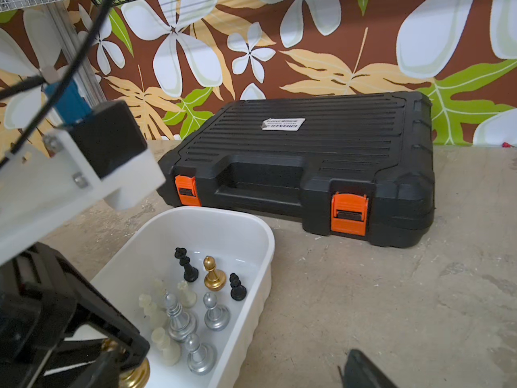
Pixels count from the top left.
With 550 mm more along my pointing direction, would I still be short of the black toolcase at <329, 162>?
no
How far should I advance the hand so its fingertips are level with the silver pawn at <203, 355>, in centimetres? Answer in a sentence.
To be level with the silver pawn at <203, 355>, the gripper must still advance 10.6 cm.
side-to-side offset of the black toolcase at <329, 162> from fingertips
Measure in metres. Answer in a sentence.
Seen from the wrist camera, the black toolcase at <329, 162> is offset from the fingertips by 0.116 m right.
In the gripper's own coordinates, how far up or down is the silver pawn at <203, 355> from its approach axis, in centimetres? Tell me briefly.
Shift 13.6 cm down.
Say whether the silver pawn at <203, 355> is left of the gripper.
yes
